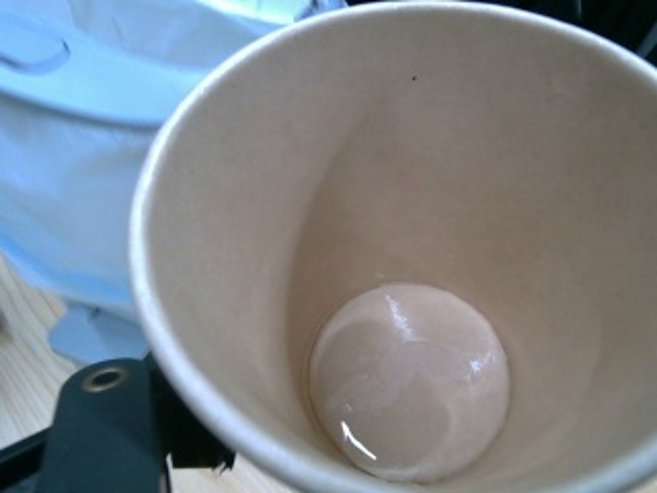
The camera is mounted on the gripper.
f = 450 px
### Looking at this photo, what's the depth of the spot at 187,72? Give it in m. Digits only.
0.19

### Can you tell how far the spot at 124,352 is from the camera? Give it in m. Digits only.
0.34

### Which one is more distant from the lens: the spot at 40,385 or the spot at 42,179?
spot at 40,385

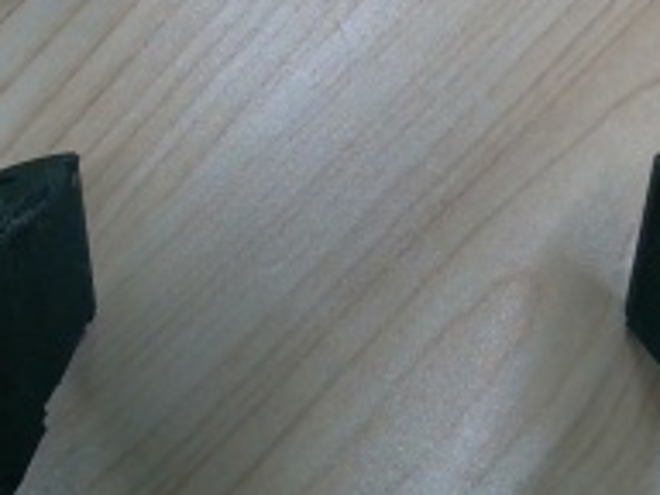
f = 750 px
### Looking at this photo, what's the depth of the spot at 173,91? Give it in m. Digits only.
0.12

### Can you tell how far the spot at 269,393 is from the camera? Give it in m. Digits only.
0.10

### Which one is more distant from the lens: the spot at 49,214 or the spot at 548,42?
spot at 548,42

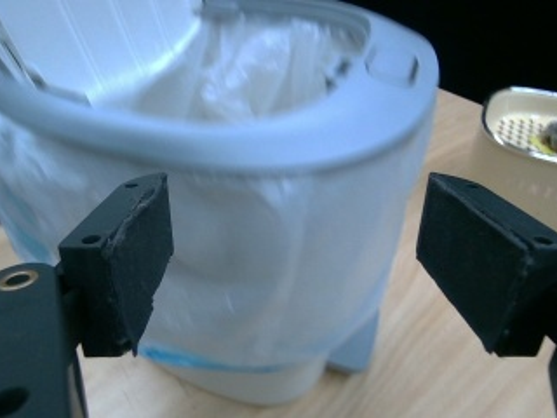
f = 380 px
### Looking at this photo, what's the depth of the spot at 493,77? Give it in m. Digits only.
1.05

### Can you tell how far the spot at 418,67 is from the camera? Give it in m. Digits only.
0.18

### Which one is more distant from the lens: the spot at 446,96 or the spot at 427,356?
spot at 446,96

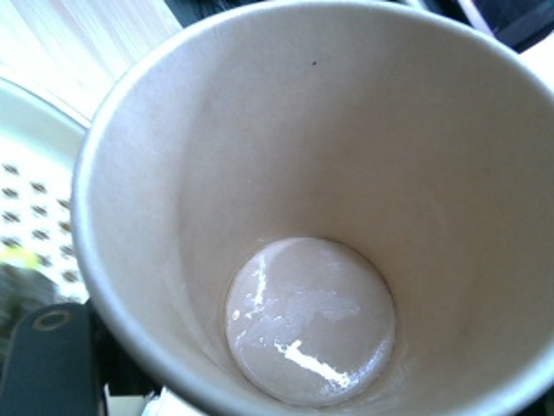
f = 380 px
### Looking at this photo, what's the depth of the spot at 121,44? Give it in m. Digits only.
0.38

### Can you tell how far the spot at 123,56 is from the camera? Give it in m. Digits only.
0.38

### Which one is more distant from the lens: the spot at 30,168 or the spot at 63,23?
spot at 63,23

